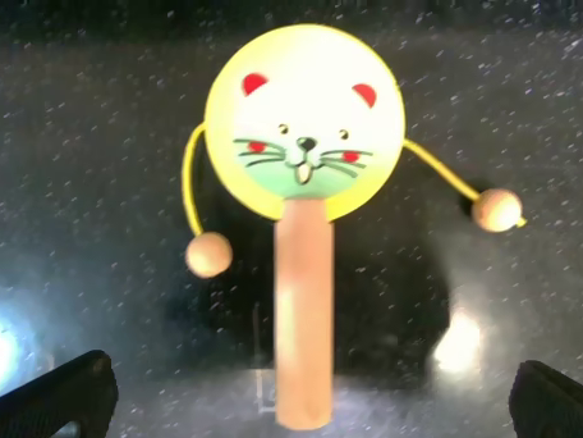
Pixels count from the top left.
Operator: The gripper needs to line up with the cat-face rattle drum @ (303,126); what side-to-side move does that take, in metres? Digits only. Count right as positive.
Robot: -0.003
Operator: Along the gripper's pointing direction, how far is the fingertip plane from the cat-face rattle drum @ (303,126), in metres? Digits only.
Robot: 0.029
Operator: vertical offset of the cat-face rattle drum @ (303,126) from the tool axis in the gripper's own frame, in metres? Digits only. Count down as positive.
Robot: -0.049
